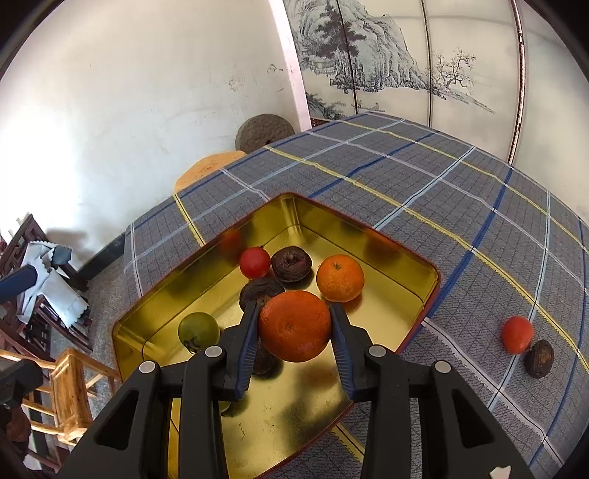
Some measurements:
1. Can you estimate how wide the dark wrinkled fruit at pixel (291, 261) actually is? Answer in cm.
3.6 cm
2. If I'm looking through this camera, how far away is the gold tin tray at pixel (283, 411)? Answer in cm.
13.9 cm
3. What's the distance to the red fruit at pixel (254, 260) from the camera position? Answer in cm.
21.0 cm
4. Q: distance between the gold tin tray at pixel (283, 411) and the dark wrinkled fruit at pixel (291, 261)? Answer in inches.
5.1 in
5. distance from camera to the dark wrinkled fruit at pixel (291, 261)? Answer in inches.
8.2 in
